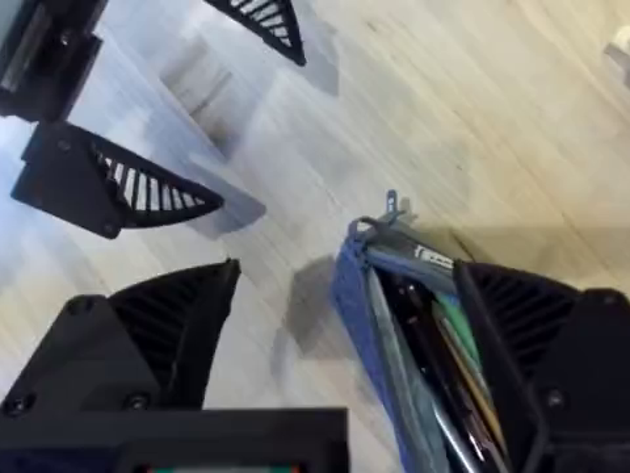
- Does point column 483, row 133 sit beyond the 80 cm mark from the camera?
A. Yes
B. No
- B
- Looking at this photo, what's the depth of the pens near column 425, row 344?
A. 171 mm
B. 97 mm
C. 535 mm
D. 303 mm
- D
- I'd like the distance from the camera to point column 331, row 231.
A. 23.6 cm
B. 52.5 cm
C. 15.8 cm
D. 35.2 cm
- D
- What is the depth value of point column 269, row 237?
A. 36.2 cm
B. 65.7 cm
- A
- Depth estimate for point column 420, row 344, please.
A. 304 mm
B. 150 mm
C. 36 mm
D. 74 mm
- A
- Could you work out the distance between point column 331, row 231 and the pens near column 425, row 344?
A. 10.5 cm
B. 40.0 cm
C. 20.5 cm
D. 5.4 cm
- A
